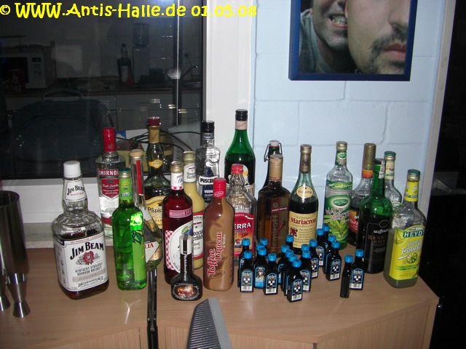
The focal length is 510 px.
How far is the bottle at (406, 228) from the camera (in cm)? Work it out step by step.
Endpoints: (416, 169), (398, 287)
Physical size ~ 28.6 cm
Size in pixels = sqrt((416 - 398)**2 + (287 - 169)**2) = 119 px
Distance from the camera = focal length * physical size / size in pixels = 510 * 28.6 / 119 = 122.6 cm
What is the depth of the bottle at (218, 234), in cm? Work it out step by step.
Endpoints: (219, 177), (218, 291)
Physical size ~ 27.0 cm
Size in pixels = sqrt((219 - 218)**2 + (291 - 177)**2) = 114 px
Distance from the camera = focal length * physical size / size in pixels = 510 * 27.0 / 114 = 120.8 cm
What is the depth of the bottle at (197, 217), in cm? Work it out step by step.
Endpoints: (187, 151), (202, 266)
Physical size ~ 30.0 cm
Size in pixels = sqrt((202 - 187)**2 + (266 - 151)**2) = 116 px
Distance from the camera = focal length * physical size / size in pixels = 510 * 30.0 / 116 = 131.9 cm
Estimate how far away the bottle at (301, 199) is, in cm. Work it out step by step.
Endpoints: (300, 145), (300, 248)
Physical size ~ 27.8 cm
Size in pixels = 248 - 145 = 103 px
Distance from the camera = focal length * physical size / size in pixels = 510 * 27.8 / 103 = 137.7 cm
